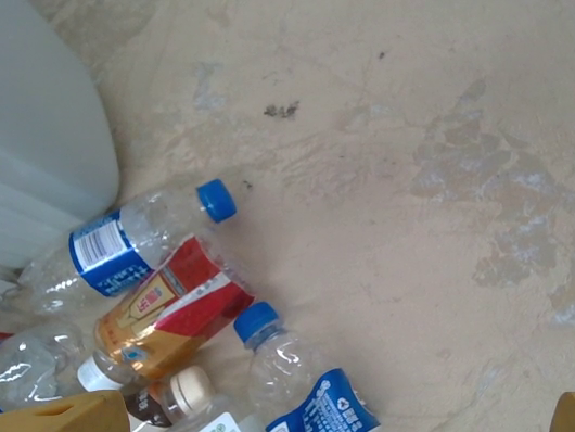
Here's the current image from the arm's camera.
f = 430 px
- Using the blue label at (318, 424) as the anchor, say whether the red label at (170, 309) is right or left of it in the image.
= left
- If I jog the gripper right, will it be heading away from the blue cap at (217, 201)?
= Yes
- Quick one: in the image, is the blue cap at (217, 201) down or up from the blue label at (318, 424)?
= up
